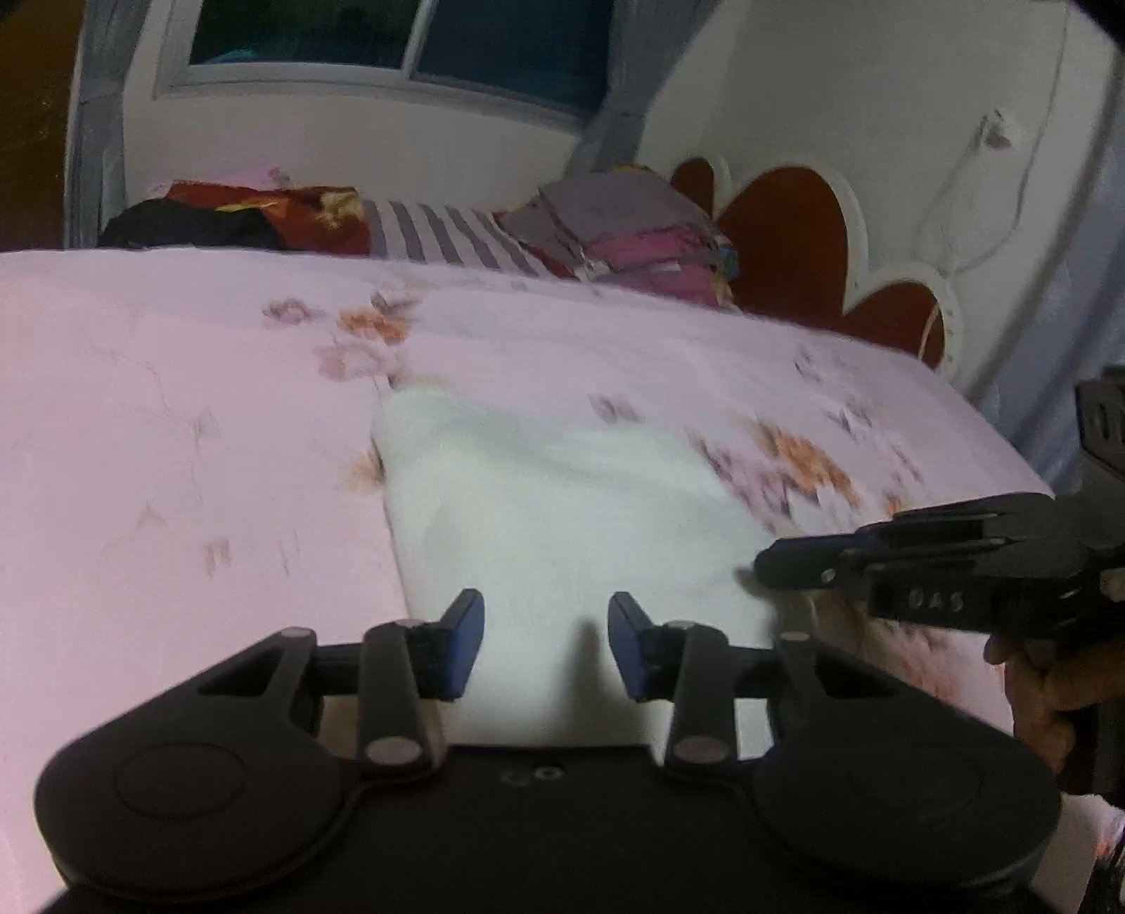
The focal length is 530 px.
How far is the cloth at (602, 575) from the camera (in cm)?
23.3
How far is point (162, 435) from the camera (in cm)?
22.7
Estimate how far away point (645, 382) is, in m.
0.437
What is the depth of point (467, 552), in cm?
20.2
